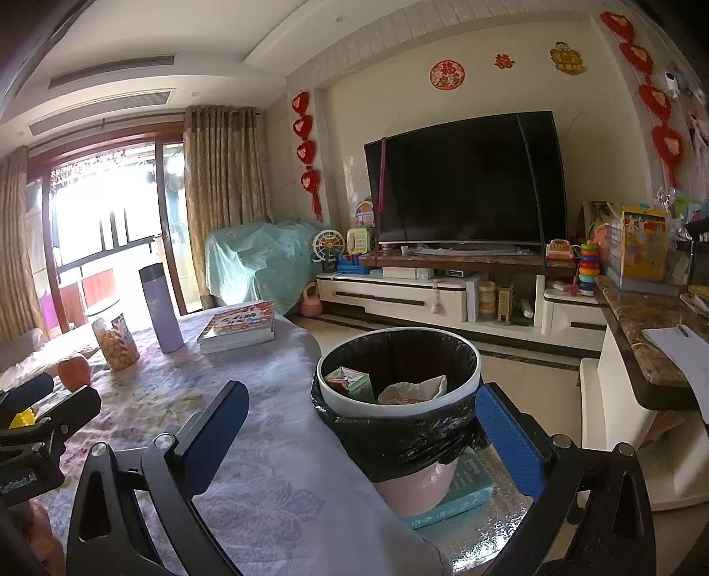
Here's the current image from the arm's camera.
In the actual world, the teal book at [461, 492] is how far from the crumpled paper at [414, 390] (feet)? Just the number. Answer: 0.7
What is the direct line distance between point [236, 216] and the green carton at [350, 383] (feet)? Just the number. Answer: 8.7
Depth of the crumpled paper at [414, 390] from the viewer (feet)? Just the number. Answer: 1.0
Seen from the camera, which is farther off, the teal book at [461, 492] or the green carton at [350, 383]? Answer: teal book
Distance from camera: which is greater, the white cabinet at [399, 297] or the dark television at [465, 182]? Answer: white cabinet
Say the depth of point [220, 243]. (Unit: feet) Just the number. Answer: 6.7
